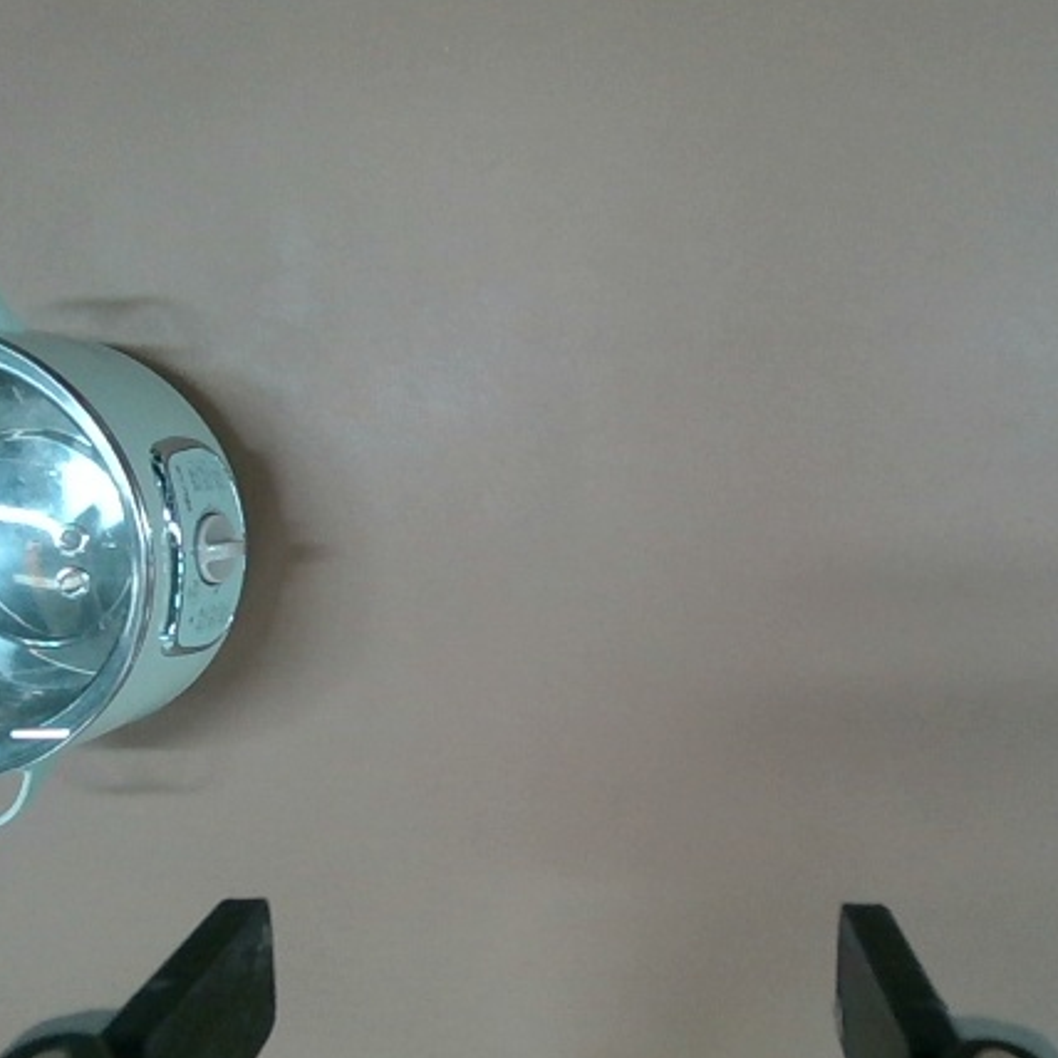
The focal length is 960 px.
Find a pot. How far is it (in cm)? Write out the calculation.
Pixel: (30, 514)
Opposite edges: (29, 330), (29, 799)
Span in pixels = 799 - 330 = 469 px
True span ≈ 25.2 cm
Distance from the camera = focal length * true span / span in pixels = 960 * 25.2 / 469 = 51.6 cm
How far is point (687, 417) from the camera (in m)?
0.60
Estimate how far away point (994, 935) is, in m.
0.64
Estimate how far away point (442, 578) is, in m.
0.62
